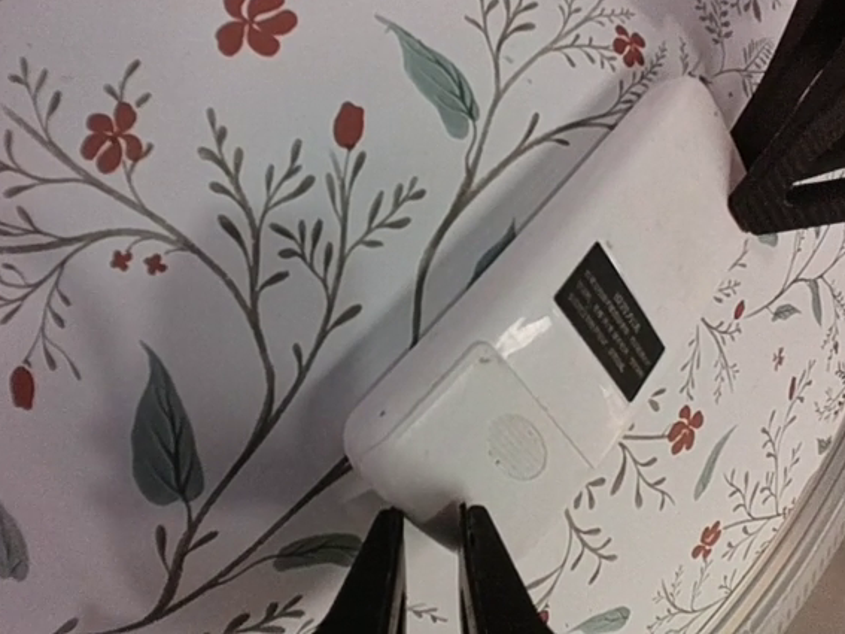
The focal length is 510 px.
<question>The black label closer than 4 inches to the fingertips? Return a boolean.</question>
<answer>true</answer>
